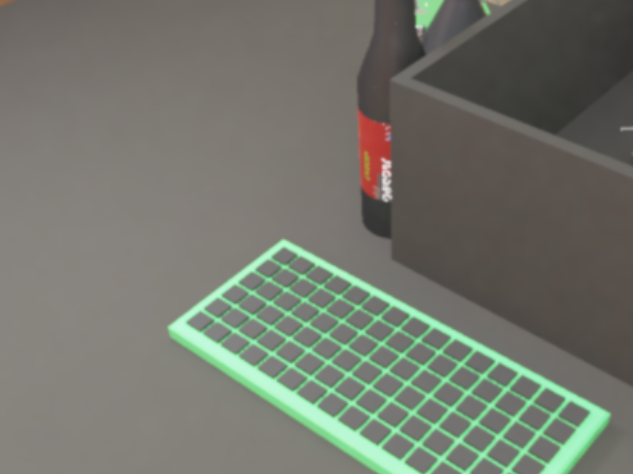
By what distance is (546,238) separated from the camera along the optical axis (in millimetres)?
661

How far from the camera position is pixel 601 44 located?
0.910 metres

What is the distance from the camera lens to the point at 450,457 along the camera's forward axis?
619 millimetres

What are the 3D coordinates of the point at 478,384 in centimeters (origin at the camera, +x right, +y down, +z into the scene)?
(11.2, 10.3, 66.6)

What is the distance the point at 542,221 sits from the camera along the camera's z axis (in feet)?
2.152

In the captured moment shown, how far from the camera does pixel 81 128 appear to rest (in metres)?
0.978

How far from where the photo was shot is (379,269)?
78.9 centimetres

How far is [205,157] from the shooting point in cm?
92.6

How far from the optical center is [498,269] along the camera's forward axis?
71.2 centimetres

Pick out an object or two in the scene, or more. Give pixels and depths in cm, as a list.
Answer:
- keyboard [395,390]: 66.7 cm
